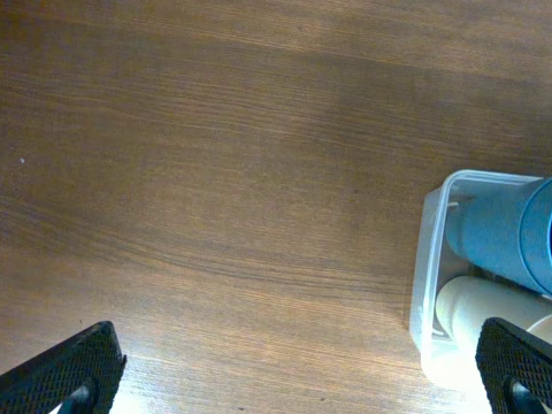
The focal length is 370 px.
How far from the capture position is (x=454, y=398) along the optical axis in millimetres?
390

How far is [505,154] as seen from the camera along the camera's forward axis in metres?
0.397

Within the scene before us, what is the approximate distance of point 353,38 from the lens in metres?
0.422

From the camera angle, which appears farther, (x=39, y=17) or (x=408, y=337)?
(x=39, y=17)

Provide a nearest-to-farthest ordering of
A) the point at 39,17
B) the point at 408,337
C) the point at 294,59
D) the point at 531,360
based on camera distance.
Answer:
1. the point at 531,360
2. the point at 408,337
3. the point at 294,59
4. the point at 39,17

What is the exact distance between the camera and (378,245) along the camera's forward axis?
407mm

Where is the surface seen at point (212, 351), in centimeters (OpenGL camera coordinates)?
(-7.0, -16.1, -42.1)

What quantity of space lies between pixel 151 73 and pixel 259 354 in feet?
1.134

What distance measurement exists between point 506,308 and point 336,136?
0.244 meters

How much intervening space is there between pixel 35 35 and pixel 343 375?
535 millimetres

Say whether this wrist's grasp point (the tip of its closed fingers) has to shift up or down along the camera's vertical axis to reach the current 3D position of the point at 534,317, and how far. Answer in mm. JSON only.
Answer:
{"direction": "down", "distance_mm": 37}

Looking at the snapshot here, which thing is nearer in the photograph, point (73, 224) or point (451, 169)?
point (451, 169)

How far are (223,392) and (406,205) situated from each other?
291 millimetres

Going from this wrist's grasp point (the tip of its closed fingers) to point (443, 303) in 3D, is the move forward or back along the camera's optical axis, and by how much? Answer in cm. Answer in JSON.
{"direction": "forward", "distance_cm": 26.9}

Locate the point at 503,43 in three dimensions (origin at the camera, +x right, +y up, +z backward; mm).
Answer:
(258, 186, -403)

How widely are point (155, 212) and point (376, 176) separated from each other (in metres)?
0.253

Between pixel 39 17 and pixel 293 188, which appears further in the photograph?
pixel 39 17

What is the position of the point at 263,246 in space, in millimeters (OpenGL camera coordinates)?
(-13, -44, -421)

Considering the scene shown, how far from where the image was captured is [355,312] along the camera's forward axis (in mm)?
406

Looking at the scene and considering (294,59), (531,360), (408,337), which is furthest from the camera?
(294,59)

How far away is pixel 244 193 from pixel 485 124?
282mm

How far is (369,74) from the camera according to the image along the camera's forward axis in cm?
41.8

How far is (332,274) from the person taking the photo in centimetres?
41.1

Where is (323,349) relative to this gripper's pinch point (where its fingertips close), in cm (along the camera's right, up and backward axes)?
(4.7, -12.3, -31.3)

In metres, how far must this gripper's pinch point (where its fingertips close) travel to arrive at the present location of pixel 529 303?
0.227

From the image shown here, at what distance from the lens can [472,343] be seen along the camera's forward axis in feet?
0.917

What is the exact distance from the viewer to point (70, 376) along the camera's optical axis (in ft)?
0.256
